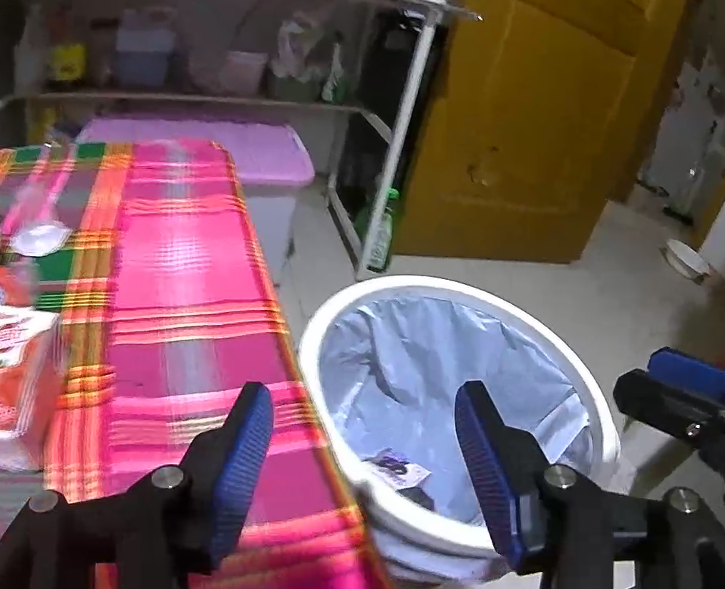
Prompt: Which is closer to where the photo was taken from, the spot at pixel (678, 190) or the pink plaid tablecloth at (187, 292)? Answer in a sentence.
Response: The closer one is the pink plaid tablecloth at (187, 292).

Prompt: What's nearer the camera in this picture, the spot at pixel (665, 147) or the spot at pixel (364, 314)? Tell me briefly.
Response: The spot at pixel (364, 314).

Prompt: Which lies at the greater depth: the spot at pixel (439, 152) or the spot at pixel (251, 262)? Answer in a sentence.
Response: The spot at pixel (439, 152), it's more distant.

